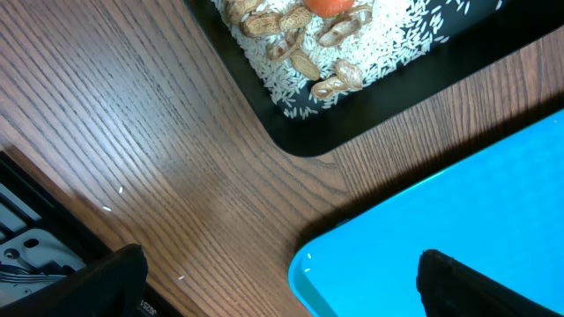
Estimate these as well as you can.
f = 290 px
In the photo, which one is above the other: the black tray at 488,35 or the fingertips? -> The black tray at 488,35.
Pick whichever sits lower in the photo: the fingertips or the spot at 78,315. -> The spot at 78,315.
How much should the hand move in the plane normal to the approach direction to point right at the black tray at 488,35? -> Right by 0.124 m / up by 0.064 m.
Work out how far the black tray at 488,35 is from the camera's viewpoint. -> 0.171 m.
